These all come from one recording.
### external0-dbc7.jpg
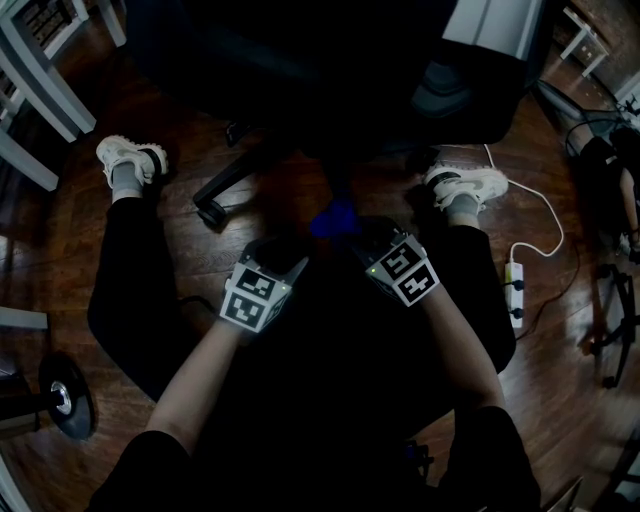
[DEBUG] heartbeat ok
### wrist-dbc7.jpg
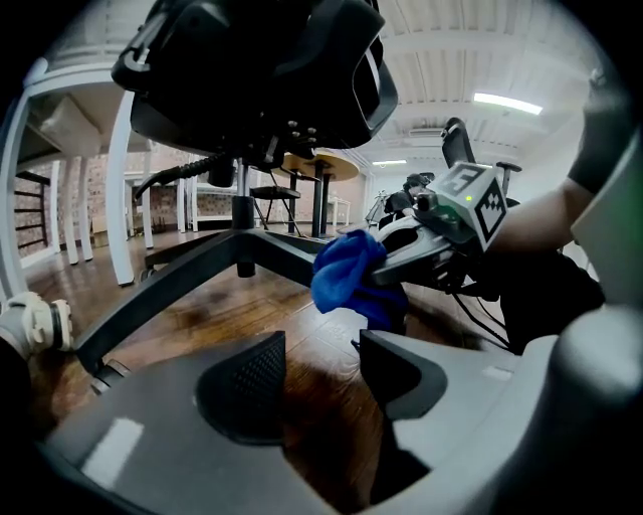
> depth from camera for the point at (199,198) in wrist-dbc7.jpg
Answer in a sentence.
Along the camera's viewing axis, the point at (199,198) in wrist-dbc7.jpg is 196.7 cm out.
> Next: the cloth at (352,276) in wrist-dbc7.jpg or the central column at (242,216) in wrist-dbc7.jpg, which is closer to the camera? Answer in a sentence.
Of the two, the cloth at (352,276) in wrist-dbc7.jpg and the central column at (242,216) in wrist-dbc7.jpg, the one nearest the camera is the cloth.
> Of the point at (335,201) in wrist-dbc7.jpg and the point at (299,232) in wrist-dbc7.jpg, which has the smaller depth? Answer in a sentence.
Out of the point at (335,201) in wrist-dbc7.jpg and the point at (299,232) in wrist-dbc7.jpg, closest to the camera is the point at (299,232) in wrist-dbc7.jpg.
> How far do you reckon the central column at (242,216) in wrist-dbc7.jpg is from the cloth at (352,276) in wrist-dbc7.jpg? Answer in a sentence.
distance from the central column at (242,216) in wrist-dbc7.jpg to the cloth at (352,276) in wrist-dbc7.jpg is roughly 28.8 cm
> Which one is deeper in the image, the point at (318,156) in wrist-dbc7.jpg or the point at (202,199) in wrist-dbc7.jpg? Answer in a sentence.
Depth comparison of the point at (202,199) in wrist-dbc7.jpg and the point at (318,156) in wrist-dbc7.jpg: the farther is the point at (202,199) in wrist-dbc7.jpg.
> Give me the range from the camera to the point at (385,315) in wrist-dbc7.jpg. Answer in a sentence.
The depth of the point at (385,315) in wrist-dbc7.jpg is 17.2 cm.
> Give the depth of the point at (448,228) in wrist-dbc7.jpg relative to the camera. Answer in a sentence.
Measured from the camera, the point at (448,228) in wrist-dbc7.jpg is 13.7 cm away.
